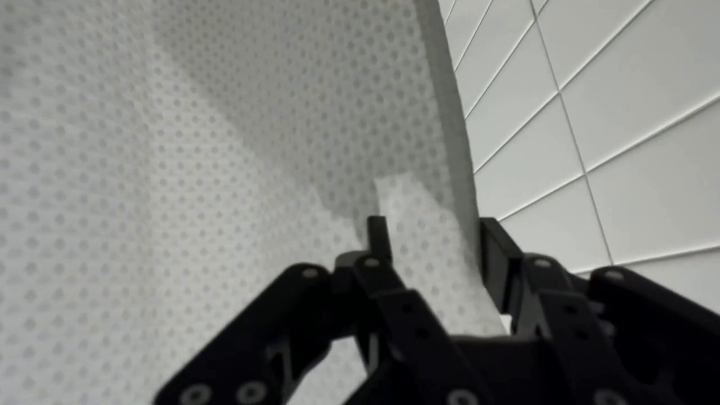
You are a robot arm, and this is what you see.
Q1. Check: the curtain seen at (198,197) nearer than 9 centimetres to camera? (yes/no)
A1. no

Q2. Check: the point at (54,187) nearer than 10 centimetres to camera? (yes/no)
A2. no

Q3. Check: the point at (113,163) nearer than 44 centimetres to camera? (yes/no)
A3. yes

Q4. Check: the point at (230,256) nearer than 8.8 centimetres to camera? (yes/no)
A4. no

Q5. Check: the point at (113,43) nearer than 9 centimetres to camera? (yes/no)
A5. no

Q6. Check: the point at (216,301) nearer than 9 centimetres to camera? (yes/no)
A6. no

